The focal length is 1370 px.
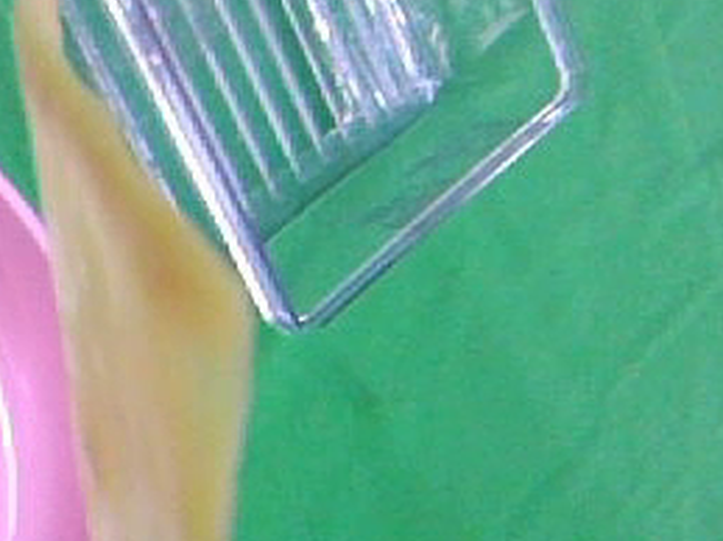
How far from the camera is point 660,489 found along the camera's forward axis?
1.717 ft

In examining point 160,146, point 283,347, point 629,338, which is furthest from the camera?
point 629,338

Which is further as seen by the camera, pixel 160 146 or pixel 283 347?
pixel 283 347

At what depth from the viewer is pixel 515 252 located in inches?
18.35

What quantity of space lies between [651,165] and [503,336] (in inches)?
3.81

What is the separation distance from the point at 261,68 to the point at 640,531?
234 millimetres

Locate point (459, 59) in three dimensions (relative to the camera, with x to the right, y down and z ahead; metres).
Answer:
(0.030, -0.065, 0.442)

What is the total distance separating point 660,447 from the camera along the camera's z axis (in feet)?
1.715

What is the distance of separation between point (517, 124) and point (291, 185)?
0.216 ft

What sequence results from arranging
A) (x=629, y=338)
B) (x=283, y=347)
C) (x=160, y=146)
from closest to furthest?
(x=160, y=146)
(x=283, y=347)
(x=629, y=338)

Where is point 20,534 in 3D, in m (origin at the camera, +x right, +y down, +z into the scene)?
(-0.081, 0.063, 0.320)

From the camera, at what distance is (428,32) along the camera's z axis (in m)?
0.435

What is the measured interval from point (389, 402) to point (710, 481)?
0.176 metres

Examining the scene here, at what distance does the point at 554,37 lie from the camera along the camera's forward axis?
409 mm

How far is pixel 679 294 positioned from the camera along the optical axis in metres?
0.529

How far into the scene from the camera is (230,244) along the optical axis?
329mm

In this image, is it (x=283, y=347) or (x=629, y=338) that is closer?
(x=283, y=347)

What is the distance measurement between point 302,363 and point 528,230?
10.7cm

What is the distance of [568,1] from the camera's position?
0.483 m

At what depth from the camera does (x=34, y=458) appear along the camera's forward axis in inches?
12.67

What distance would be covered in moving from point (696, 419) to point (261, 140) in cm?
23.1

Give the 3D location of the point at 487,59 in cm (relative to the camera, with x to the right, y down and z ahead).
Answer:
(3.8, -6.5, 43.9)
